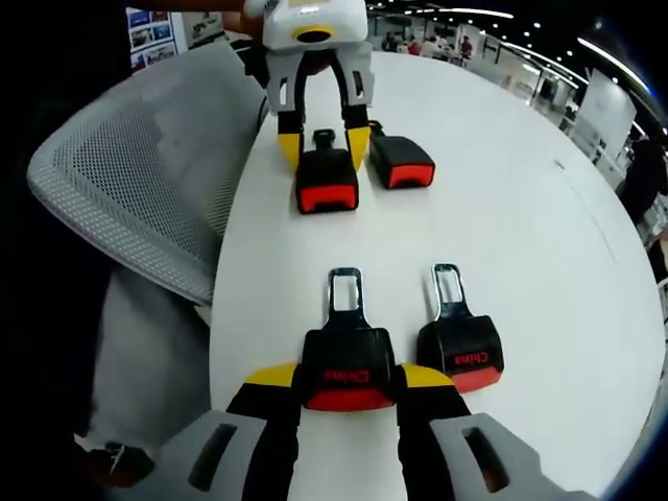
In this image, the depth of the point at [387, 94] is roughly 37.7 cm.
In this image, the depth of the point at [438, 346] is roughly 11.0 cm.
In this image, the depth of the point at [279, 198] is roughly 20.7 cm.
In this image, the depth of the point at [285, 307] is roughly 15.1 cm.
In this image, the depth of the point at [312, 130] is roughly 28.0 cm.
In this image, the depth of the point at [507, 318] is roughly 13.7 cm.
